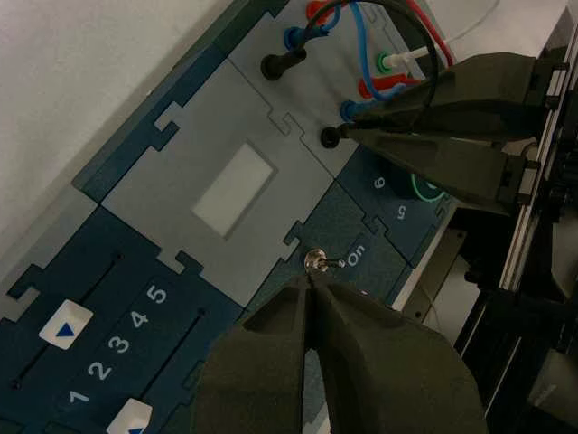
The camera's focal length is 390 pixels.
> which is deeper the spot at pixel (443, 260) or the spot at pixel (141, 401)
The spot at pixel (443, 260)
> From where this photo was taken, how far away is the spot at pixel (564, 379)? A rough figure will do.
Roughly 18 inches
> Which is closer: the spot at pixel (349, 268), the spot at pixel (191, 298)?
The spot at pixel (191, 298)
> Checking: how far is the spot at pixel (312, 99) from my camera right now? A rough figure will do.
Roughly 9 inches
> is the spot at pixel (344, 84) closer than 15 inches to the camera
Yes
